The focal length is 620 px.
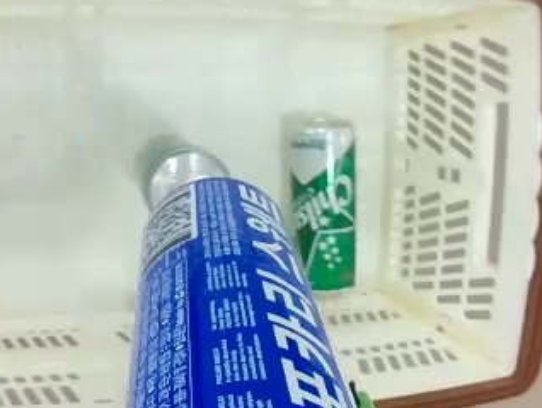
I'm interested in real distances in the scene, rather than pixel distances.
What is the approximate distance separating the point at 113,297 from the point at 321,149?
206mm

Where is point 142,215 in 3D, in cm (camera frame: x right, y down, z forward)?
(-10.2, 1.0, 48.5)

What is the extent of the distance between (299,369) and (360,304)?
0.411 meters

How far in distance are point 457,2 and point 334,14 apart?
12.6 cm

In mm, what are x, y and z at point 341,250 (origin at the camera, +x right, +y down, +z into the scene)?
(59, 38, 508)

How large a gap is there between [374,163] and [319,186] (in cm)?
6.1

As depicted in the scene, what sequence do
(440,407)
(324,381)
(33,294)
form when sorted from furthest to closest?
(33,294) > (440,407) > (324,381)

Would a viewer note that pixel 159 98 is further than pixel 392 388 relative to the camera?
Yes

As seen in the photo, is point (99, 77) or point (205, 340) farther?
point (99, 77)

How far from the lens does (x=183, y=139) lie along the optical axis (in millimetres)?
485

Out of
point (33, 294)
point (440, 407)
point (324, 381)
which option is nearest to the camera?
point (324, 381)

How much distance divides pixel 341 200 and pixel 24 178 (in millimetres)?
252

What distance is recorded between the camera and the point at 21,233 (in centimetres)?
45.0

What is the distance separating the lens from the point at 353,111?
0.530m

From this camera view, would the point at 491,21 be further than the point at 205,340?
Yes

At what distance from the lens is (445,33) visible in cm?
43.7

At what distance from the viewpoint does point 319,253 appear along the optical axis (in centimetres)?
50.6

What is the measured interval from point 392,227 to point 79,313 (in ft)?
0.891

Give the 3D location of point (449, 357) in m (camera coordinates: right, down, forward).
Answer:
(0.127, 0.107, 0.415)

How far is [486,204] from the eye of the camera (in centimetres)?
41.4

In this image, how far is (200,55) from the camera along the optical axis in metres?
0.478

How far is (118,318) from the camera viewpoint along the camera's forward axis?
47.6 centimetres

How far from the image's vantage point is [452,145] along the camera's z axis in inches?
17.39
